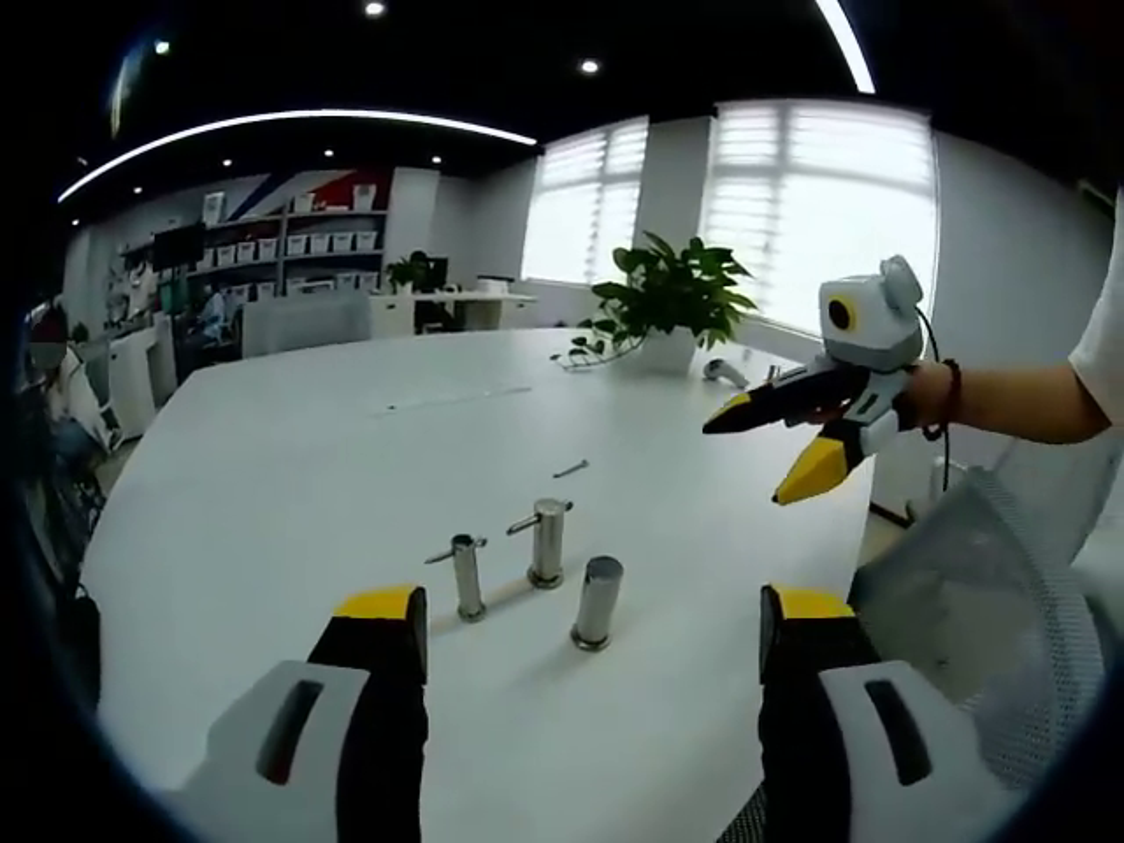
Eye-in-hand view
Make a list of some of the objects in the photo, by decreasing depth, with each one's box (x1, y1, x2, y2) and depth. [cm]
- white storage box: [355, 232, 378, 253], 382.5 cm
- white storage box: [332, 232, 355, 253], 359.4 cm
- white storage box: [353, 184, 376, 211], 353.4 cm
- white storage box: [309, 234, 332, 255], 335.8 cm
- white window blind: [522, 119, 648, 285], 329.3 cm
- white storage box: [286, 235, 309, 255], 314.1 cm
- green potted plant: [567, 232, 757, 372], 82.7 cm
- metal pin: [506, 499, 573, 590], 24.3 cm
- metal cylinder: [571, 555, 623, 652], 19.7 cm
- metal pin: [425, 534, 486, 623], 18.5 cm

